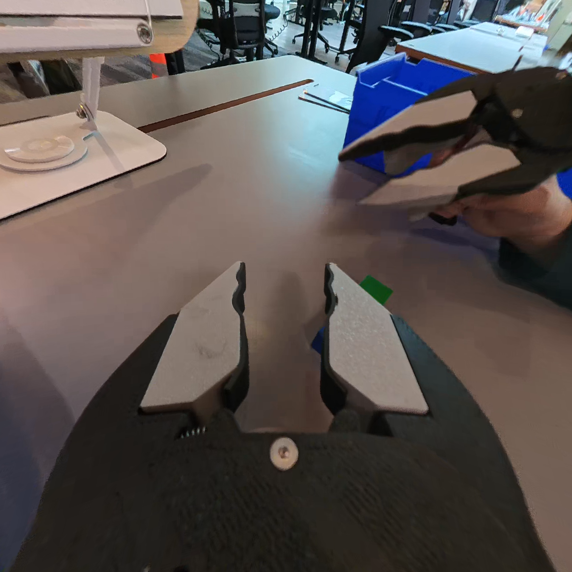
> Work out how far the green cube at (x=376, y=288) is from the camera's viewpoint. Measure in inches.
7.8 inches
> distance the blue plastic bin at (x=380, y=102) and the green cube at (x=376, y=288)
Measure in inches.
10.2 inches
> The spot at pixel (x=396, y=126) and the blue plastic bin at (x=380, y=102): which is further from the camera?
the blue plastic bin at (x=380, y=102)
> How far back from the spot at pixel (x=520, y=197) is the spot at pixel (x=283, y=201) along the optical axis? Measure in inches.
3.9 inches
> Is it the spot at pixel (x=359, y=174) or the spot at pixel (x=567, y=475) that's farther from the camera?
the spot at pixel (x=359, y=174)
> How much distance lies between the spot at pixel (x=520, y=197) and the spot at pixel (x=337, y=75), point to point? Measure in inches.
26.5 inches
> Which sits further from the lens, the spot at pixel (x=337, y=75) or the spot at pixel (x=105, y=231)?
the spot at pixel (x=337, y=75)
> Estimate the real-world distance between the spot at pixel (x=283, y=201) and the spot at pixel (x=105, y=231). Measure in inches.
7.3 inches
